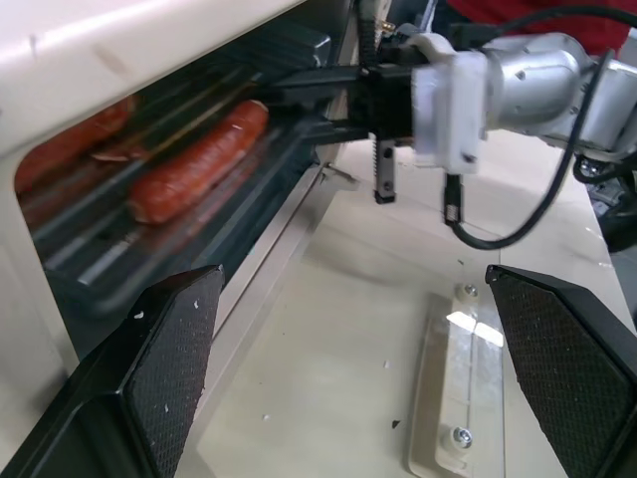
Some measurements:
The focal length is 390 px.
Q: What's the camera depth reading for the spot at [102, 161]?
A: 15.7 centimetres.
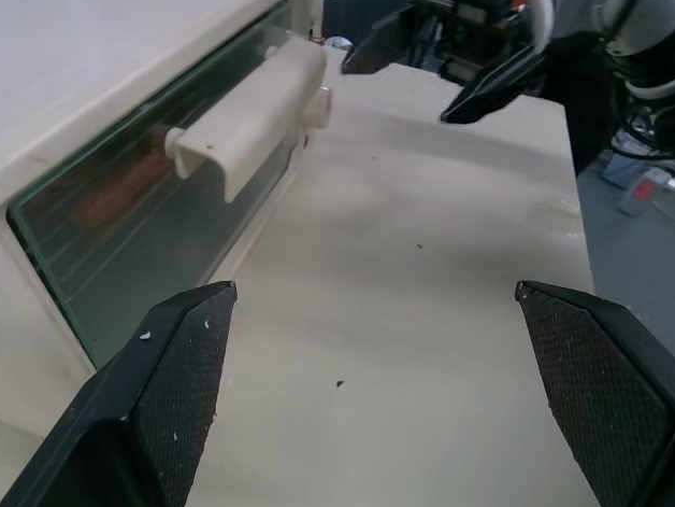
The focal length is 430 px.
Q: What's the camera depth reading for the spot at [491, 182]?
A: 44.4 centimetres.
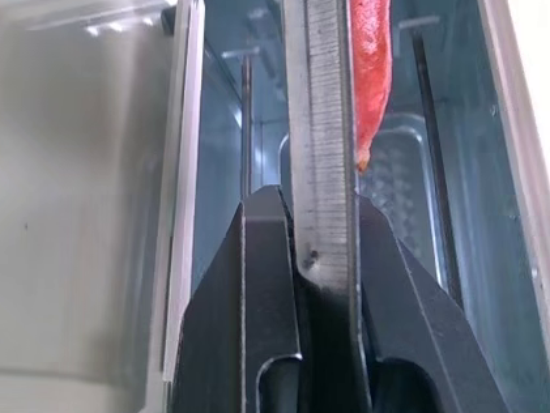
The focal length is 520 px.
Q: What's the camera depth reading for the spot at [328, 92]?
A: 6.2 centimetres.
